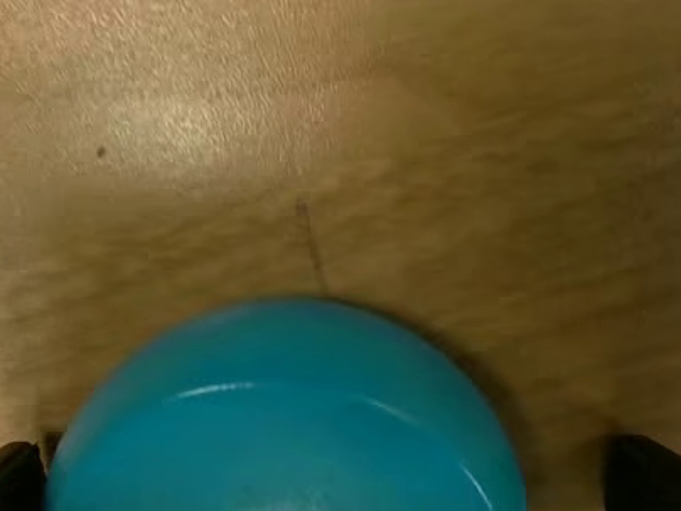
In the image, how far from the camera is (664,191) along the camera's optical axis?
0.270ft

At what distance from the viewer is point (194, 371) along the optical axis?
7.0cm

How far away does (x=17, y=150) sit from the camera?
80mm

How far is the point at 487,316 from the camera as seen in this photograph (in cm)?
8.9

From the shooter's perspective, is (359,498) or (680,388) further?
(680,388)

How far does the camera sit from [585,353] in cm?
9.1

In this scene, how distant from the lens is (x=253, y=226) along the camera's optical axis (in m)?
0.084

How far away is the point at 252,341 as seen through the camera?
73 millimetres

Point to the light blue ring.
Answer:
[275,420]

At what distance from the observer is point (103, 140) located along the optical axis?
8.0 centimetres

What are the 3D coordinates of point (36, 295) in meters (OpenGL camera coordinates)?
(-0.041, -0.005, -0.087)

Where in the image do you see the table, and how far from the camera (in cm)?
(193,216), 8.3 cm

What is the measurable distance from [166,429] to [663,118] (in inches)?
2.65

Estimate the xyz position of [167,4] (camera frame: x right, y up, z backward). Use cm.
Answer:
(-2.0, 2.9, -7.4)

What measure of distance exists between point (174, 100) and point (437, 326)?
4.5cm
